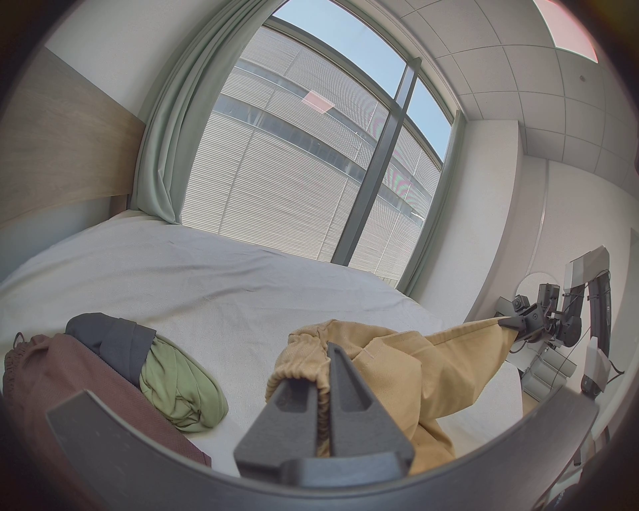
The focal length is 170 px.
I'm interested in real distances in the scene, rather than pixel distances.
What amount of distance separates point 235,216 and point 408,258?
6.211ft

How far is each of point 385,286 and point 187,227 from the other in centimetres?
142.2

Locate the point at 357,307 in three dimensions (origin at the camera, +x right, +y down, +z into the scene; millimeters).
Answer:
(166, 226, 721)

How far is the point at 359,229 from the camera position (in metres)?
1.464

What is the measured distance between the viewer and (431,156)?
171.9cm

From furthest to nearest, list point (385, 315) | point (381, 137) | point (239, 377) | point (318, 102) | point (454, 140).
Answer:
point (454, 140), point (381, 137), point (318, 102), point (385, 315), point (239, 377)

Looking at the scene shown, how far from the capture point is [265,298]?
20.33 inches

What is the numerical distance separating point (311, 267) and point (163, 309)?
827 mm

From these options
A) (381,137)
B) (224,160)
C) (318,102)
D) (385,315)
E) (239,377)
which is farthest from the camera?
(381,137)

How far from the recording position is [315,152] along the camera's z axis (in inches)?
46.26

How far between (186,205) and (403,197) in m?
1.911

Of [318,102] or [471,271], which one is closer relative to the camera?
[318,102]

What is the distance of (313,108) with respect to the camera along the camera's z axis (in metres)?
1.036

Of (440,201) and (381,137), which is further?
(440,201)

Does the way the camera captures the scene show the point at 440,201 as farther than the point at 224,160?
Yes

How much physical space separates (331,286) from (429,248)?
1603 millimetres

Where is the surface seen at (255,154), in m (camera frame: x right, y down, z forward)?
(-0.415, -0.658, 0.978)

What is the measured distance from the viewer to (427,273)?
1.867 m

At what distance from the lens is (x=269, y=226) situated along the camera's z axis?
1.205 metres

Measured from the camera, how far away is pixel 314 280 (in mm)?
847

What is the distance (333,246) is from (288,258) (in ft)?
1.994

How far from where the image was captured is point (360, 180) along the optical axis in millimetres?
1469

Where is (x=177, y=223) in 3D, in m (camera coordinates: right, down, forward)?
(-0.798, -0.182, 0.790)
